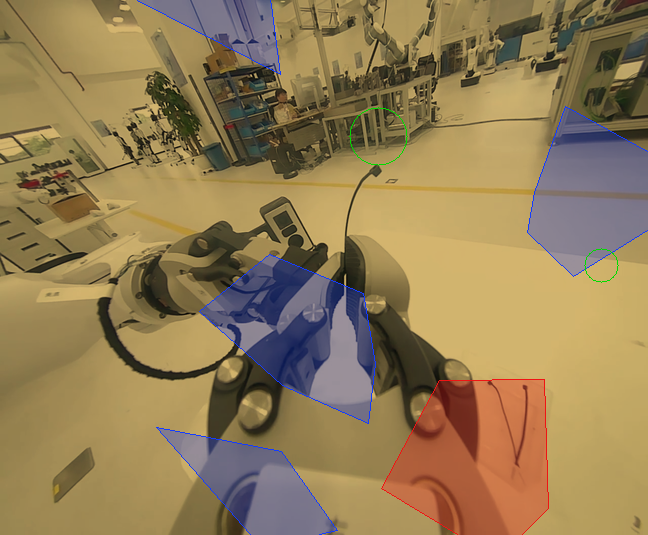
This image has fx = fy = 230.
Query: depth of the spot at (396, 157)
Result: Roughly 3.29 m
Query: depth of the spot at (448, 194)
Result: Roughly 2.13 m
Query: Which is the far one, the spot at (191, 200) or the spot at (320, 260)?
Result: The spot at (191, 200)
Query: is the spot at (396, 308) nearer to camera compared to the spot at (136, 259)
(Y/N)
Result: Y
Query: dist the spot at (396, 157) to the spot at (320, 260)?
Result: Roughly 3.51 m
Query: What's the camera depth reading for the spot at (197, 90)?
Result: Roughly 4.09 m
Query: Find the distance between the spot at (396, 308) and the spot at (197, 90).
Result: Roughly 5.61 m
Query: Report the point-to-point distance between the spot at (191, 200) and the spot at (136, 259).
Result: Roughly 4.20 m
